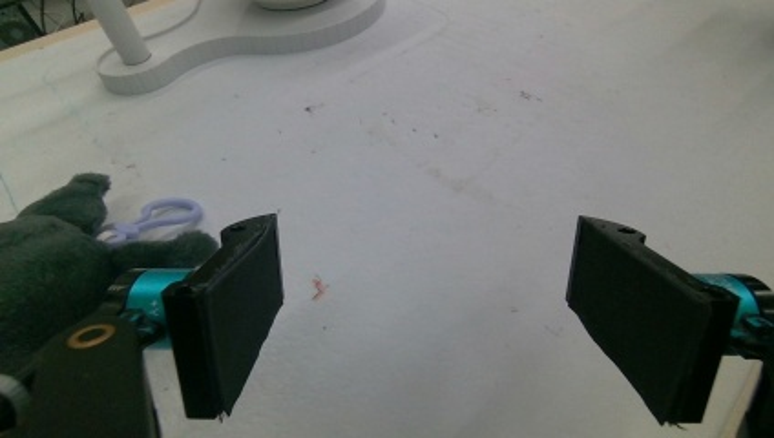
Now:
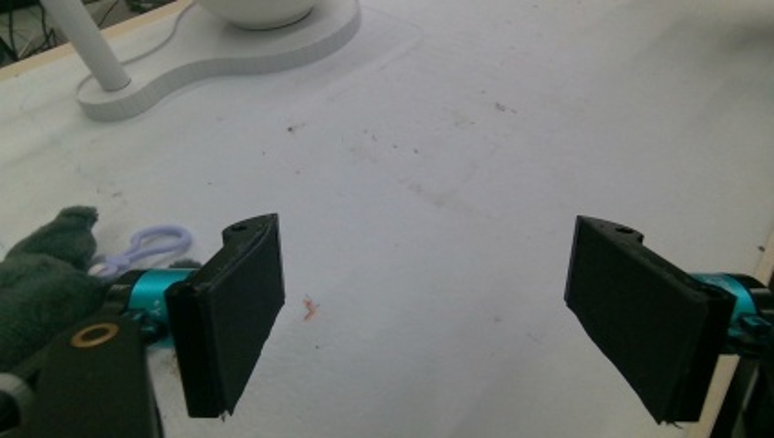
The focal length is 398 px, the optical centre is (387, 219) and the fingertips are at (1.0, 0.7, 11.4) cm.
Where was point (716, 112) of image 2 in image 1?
[755, 108]
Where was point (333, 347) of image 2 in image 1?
[341, 330]
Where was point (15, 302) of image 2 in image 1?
[20, 260]
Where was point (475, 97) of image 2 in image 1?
[499, 84]
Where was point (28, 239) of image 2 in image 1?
[39, 202]
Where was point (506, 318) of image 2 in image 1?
[523, 309]
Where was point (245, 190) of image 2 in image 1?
[259, 168]
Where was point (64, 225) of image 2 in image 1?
[76, 190]
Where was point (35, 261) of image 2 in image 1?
[44, 222]
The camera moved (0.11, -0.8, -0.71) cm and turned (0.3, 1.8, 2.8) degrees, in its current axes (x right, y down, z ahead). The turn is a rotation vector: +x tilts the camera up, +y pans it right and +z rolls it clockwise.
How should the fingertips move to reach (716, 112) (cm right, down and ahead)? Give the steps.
Same point in image 1: (755, 108)
Lens distortion: small
Without the rotation = (755, 108) rotated by (-0.3, -1.8, -2.8) degrees = (726, 96)
Parallax in y = 96 - 112 = -16 px
Pixels from centre = 96 - 219 = -123 px
Depth = (focal length · move down - pixels from centre · move ahead) / parallax = (398 · (-0.8) - (-123) · (-0.71)) / (-16) = (-318.4 - 87.33) / (-16) = -405.73 / (-16) = 25.4 cm
Right of the camera ≈ 21.3 cm
Down from the camera ≈ -6.9 cm
From the fingertips = (right, down, depth) - fingertips = (21.3, -6.9, 25.4) - (1.0, 0.7, 11.4) = (20.3, -7.6, 14.0) cm
If I closed now, would that point be between the fingertips? no
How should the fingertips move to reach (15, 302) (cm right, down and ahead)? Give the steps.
Same point in image 1: (20, 260)
Lens distortion: small
Without the rotation = (20, 260) rotated by (-0.3, -1.8, -2.8) degrees = (-1, 282)
Parallax in y = 282 - 302 = -20 px
Pixels from centre = 282 - 219 = 63 px
Depth = (focal length · move down - pixels from centre · move ahead) / parallax = (398 · (-0.8) - 63 · (-0.71)) / (-20) = (-318.4 - (-44.73)) / (-20) = -273.67 / (-20) = 13.7 cm
Right of the camera = (x - centre x) · depth / focal length = (15 - 387) · 13.7 / 398 = -12.8 cm
Down from the camera = (y - centre y) · depth / focal length = (302 - 219) · 13.7 / 398 = 2.9 cm
From the fingertips = (right, down, depth) - fingertips = (-12.8, 2.9, 13.7) - (1.0, 0.7, 11.4) = (-13.8, 2.2, 2.3) cm
If I closed now, would that point be between the fingertips? no
